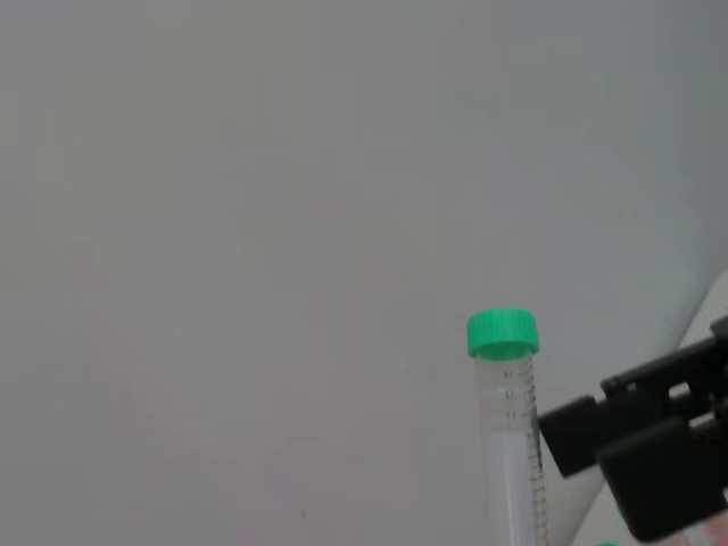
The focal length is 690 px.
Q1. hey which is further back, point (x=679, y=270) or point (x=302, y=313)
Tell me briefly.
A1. Point (x=679, y=270).

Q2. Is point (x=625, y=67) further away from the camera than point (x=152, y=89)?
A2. Yes

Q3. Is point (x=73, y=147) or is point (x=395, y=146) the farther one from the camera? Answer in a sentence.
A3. Point (x=395, y=146) is more distant.

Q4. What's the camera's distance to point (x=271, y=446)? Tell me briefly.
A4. Approximately 0.379 m.

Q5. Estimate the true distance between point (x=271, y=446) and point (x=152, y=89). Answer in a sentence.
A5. I get 0.206 m.

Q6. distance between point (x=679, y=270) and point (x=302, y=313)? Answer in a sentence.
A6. It comes to 0.375 m.

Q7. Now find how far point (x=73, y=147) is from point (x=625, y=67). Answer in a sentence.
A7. It's about 0.470 m.

